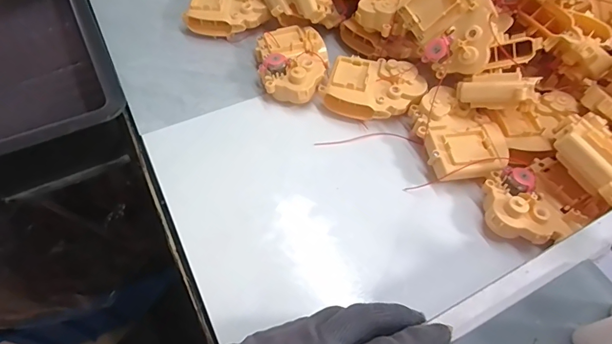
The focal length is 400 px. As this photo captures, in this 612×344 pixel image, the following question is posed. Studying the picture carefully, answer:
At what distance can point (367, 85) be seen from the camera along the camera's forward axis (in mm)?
398

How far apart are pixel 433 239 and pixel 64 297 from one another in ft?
1.73

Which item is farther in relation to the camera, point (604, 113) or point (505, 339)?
point (604, 113)

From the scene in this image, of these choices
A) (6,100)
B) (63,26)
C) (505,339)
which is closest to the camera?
(505,339)

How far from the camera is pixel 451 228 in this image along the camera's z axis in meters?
0.35

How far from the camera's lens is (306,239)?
0.34 m

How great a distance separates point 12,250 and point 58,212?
0.07 m

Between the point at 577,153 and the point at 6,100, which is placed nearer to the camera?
the point at 577,153

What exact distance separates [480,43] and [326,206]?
0.671 ft

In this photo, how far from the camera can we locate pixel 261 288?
1.034 feet

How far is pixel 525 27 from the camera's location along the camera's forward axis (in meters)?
0.39

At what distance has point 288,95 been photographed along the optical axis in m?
0.40

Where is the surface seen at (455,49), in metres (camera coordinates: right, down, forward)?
(0.140, -0.114, 0.372)

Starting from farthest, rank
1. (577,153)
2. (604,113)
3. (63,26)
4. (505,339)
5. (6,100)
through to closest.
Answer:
(63,26), (6,100), (604,113), (577,153), (505,339)

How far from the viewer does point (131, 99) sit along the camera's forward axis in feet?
1.34

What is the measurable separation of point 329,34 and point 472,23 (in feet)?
0.58

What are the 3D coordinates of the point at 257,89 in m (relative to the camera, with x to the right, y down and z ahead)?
(-0.052, -0.089, 0.428)

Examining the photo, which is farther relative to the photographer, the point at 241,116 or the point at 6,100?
the point at 6,100

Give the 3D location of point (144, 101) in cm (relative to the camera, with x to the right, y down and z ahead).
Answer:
(-16.6, -7.2, 40.9)

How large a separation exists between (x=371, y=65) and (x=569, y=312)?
276 millimetres

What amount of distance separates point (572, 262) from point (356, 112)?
0.22 m

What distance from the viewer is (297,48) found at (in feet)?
1.39

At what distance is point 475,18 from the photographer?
0.36 metres
